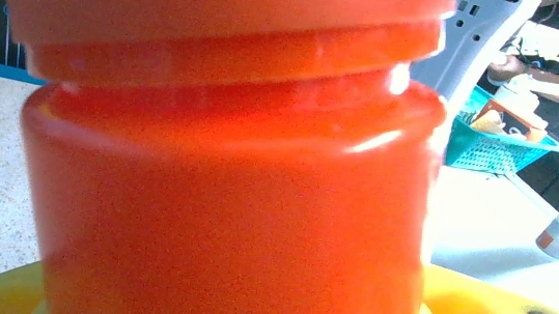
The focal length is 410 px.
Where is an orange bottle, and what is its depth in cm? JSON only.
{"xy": [234, 155], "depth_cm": 4.4}
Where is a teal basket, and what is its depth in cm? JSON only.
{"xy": [477, 150], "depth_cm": 79.9}
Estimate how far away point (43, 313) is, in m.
0.062
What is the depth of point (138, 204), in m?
0.046
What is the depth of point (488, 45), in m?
0.338
